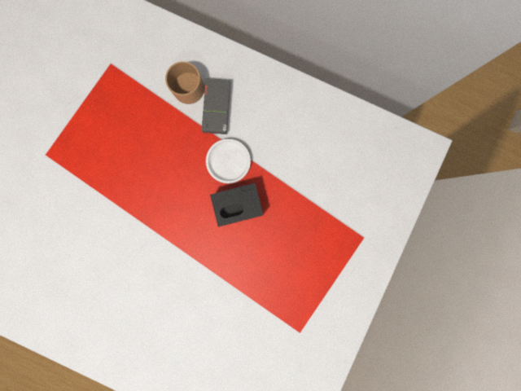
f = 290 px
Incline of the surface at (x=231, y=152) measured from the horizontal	0°
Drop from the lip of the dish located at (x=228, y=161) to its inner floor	1.4 centimetres
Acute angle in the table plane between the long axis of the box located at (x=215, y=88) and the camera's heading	9°
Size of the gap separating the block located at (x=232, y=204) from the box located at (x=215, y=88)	11.6 centimetres
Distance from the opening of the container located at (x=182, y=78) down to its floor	4.3 centimetres
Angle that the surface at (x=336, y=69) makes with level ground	90°
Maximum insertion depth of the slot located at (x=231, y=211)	2.6 centimetres
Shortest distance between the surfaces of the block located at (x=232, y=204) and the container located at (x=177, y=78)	19.9 centimetres
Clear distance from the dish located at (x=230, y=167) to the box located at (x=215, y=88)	1.3 centimetres
